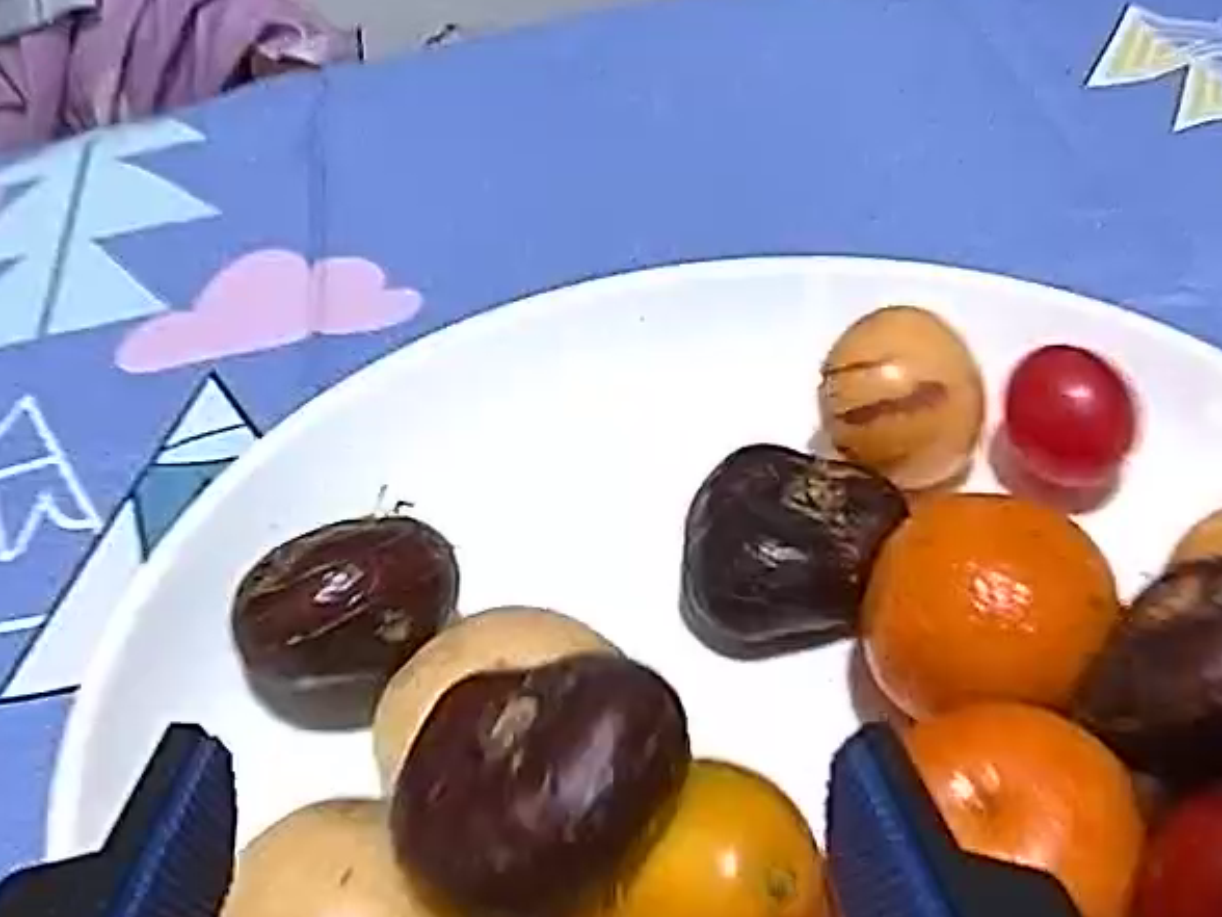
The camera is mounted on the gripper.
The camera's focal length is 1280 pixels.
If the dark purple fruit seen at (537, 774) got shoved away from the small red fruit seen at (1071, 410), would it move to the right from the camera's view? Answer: no
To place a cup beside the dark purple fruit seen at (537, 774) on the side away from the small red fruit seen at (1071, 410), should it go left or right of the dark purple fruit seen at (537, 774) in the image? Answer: left
